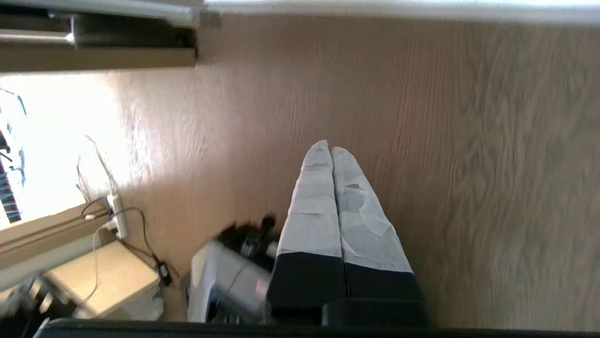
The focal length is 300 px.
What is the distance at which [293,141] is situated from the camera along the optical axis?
0.65 m

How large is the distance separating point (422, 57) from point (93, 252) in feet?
5.25

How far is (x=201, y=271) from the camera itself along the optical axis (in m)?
0.53

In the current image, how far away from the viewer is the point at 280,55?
60.4cm

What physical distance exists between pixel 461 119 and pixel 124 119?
1.08 meters

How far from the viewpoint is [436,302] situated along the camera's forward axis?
22.42 inches

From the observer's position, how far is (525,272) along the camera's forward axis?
1.515 feet

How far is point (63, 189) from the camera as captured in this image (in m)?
1.83

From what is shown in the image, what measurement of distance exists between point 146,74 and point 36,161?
67.48 inches

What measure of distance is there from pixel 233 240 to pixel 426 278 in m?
0.36

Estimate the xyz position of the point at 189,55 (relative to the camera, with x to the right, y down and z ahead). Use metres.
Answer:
(-0.277, -0.278, 0.730)

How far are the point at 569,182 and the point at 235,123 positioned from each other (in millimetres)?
637

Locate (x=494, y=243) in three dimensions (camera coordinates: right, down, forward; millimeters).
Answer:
(304, 116, 475)

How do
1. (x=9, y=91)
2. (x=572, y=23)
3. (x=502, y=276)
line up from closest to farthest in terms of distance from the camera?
1. (x=572, y=23)
2. (x=502, y=276)
3. (x=9, y=91)

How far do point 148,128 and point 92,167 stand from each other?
673 mm

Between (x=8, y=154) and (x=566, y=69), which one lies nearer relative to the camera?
(x=566, y=69)

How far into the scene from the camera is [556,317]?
456 mm

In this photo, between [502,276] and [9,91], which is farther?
[9,91]

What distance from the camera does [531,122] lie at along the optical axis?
399 millimetres

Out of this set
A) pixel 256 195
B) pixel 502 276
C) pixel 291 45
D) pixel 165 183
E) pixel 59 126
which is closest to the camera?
pixel 502 276

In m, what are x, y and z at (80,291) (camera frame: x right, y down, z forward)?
(-0.913, 0.495, 1.222)

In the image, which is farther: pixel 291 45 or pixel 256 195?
pixel 256 195

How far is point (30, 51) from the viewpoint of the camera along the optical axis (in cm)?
50.4
